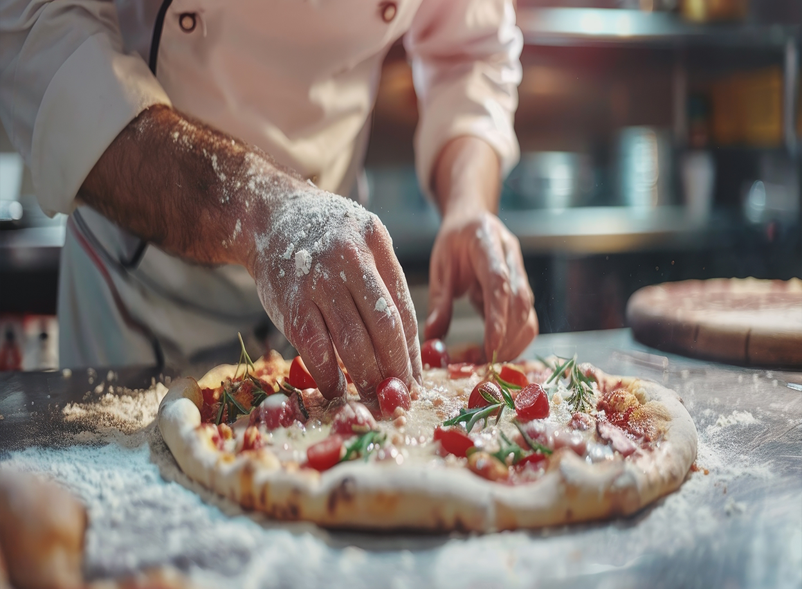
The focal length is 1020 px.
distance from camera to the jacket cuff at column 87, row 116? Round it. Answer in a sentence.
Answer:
Along the camera's viewing axis, the jacket cuff at column 87, row 116 is 71 cm out.
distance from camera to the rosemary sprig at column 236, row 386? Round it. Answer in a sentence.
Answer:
Along the camera's viewing axis, the rosemary sprig at column 236, row 386 is 70 cm out.
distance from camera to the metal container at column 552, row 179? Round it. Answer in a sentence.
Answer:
Along the camera's viewing axis, the metal container at column 552, row 179 is 173 cm out.
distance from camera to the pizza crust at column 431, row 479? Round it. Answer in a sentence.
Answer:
Along the camera's viewing axis, the pizza crust at column 431, row 479 is 54 cm out.
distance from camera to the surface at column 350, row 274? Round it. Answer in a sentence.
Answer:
Along the camera's viewing axis, the surface at column 350, row 274 is 63 cm out.
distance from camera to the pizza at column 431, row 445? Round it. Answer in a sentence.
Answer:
Along the camera's viewing axis, the pizza at column 431, row 445 is 61 cm out.
